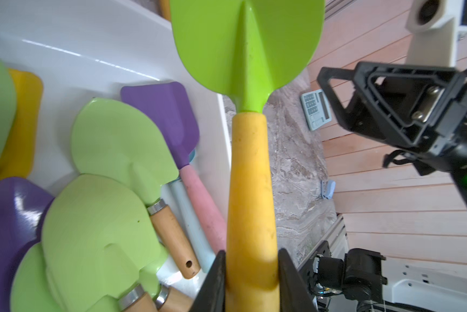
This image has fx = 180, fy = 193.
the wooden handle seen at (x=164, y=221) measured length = 3.0in
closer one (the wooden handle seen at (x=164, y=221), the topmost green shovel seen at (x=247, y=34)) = The topmost green shovel
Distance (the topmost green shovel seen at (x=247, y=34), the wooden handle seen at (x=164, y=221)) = 7.2in
